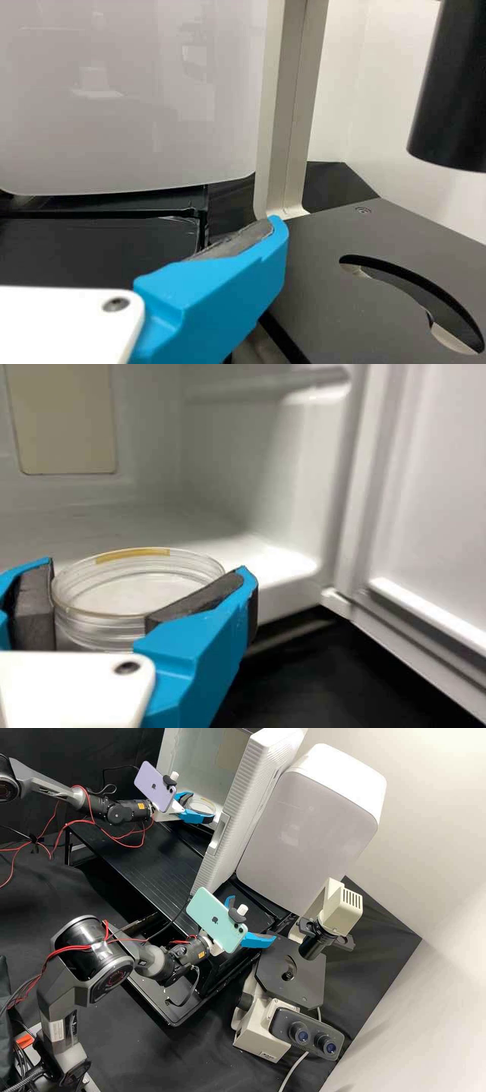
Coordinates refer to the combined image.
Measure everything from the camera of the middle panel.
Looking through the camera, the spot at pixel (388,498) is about 21.4 cm away.
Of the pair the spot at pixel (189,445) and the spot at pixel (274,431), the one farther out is the spot at pixel (189,445).
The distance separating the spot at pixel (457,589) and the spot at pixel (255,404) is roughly 21.7 cm.
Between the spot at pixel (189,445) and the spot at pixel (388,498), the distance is 27.7 cm.
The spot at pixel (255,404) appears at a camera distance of 30.4 cm.
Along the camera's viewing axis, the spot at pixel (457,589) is 17.9 cm out.
